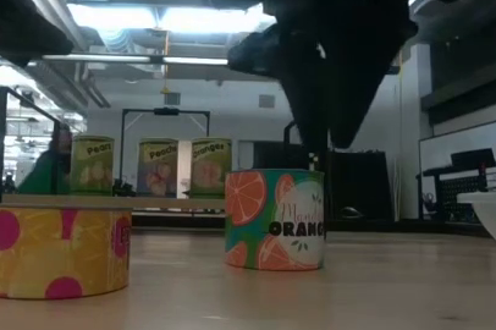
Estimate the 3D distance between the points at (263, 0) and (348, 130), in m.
0.10
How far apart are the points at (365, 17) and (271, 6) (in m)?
0.07
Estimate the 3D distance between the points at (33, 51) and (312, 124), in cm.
24.6
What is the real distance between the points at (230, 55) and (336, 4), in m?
0.12
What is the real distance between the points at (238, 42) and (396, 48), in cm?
11.5
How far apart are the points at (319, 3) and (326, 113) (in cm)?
7.0
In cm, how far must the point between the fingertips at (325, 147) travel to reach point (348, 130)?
1.9
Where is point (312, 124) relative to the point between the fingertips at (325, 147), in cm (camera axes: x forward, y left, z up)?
1.2, 0.5, 1.6
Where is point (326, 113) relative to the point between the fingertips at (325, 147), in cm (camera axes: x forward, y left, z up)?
2.0, -0.7, 2.4
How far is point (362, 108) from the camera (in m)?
0.23
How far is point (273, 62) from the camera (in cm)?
27.2
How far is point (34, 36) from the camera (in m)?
0.31
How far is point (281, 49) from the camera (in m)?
0.27
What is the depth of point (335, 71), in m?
0.23
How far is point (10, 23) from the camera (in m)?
0.31
